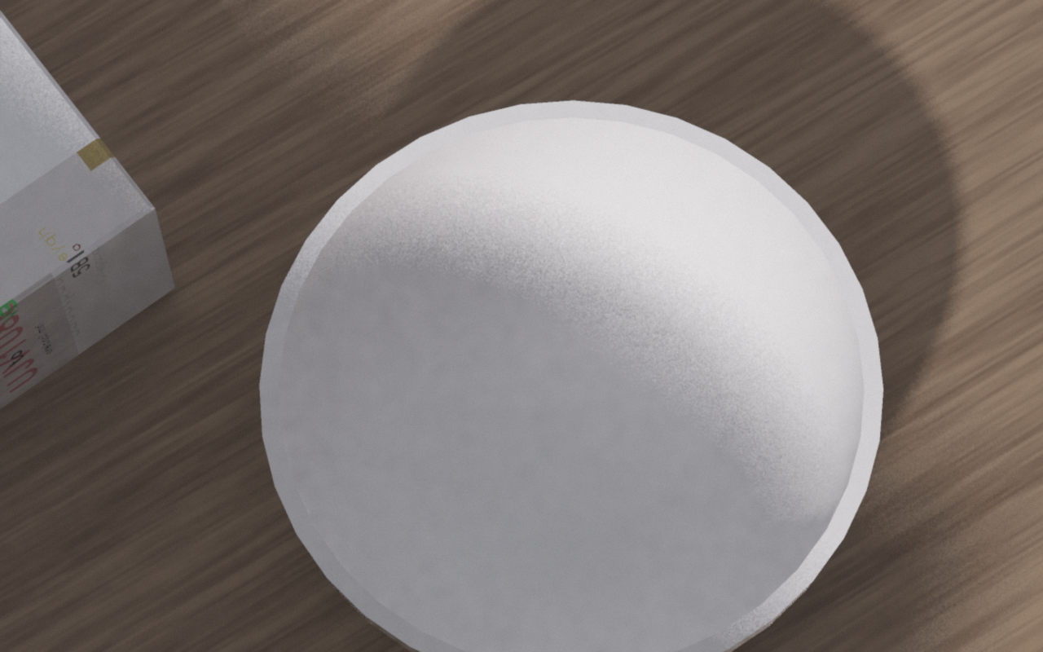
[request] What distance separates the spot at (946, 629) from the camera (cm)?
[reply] Roughly 67.0 cm from the viewpoint.
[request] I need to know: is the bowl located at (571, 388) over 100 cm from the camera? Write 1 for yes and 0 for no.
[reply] 0
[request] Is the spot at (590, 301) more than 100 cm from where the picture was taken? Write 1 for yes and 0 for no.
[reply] 0
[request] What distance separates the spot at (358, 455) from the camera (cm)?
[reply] Around 67.1 cm.
